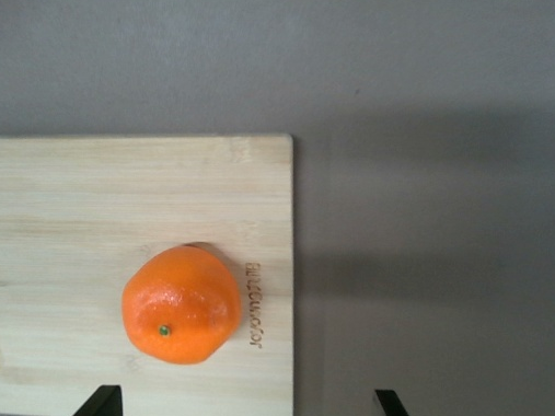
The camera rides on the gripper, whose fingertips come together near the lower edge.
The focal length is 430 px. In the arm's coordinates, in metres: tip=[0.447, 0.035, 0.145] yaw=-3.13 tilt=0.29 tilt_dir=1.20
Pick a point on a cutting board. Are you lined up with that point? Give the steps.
Cutting board: at (48, 222)
Spot straight below the gripper: (281, 272)
Error right in the picture ≈ -0.165 m
Error up in the picture ≈ 0.035 m
Picture right, in the arm's axes = (cos(yaw), sin(yaw)) = (cos(-3.13), sin(-3.13)) = (-1.000, -0.012)
Picture up, in the arm's axes = (-sin(yaw), cos(yaw)) = (0.012, -1.000)
Move = error right * picture right + error up * picture up = -0.165 * (-1.000, -0.012) + 0.035 * (0.012, -1.000) = (0.165, -0.033) m
New position = tip + move = (0.447, 0.035) + (0.165, -0.033) = (0.612, 0.002) m
Length of the move = sqrt(0.165^2 + (-0.033)^2) = 0.168 m
Lined up (within 0.02 m)? 0.168 >= 0.02, so no
